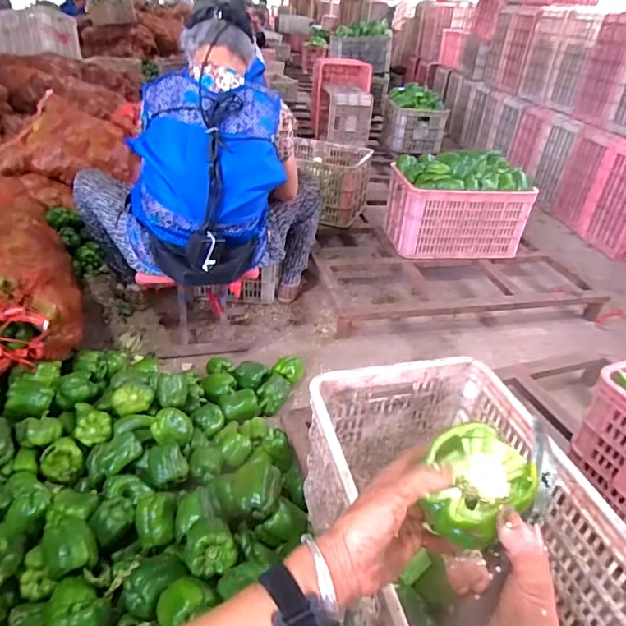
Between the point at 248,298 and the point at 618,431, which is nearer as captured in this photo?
the point at 618,431

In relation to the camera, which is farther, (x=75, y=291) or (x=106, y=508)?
(x=75, y=291)

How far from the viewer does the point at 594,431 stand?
2.954 ft

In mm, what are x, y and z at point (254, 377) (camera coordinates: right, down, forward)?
(-168, 184, 1338)

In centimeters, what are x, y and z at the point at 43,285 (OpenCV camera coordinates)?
(-68.1, -7.0, 118.4)

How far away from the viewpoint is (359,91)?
2.182 m

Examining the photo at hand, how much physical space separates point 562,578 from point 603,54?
2166 mm

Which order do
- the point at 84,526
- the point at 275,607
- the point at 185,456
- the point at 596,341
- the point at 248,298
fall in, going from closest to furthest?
the point at 275,607, the point at 84,526, the point at 185,456, the point at 596,341, the point at 248,298

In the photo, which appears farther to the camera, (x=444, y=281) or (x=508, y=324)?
(x=444, y=281)

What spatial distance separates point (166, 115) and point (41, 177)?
1.435 meters

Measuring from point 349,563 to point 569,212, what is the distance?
226.6 cm

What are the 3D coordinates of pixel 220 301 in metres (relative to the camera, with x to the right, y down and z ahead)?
(-0.303, -0.036, 1.535)

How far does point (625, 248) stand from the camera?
1.881m

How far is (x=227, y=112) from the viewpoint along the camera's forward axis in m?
1.064

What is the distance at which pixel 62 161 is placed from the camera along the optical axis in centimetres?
211.8

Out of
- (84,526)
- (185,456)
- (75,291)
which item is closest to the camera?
(84,526)

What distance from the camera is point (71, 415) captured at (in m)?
1.202

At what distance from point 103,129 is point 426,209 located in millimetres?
1466

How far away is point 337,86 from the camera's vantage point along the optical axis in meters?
2.097

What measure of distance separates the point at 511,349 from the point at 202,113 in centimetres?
114.3

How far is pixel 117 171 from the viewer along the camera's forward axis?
2132mm

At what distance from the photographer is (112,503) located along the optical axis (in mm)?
916

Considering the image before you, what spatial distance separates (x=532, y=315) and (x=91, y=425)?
4.882ft
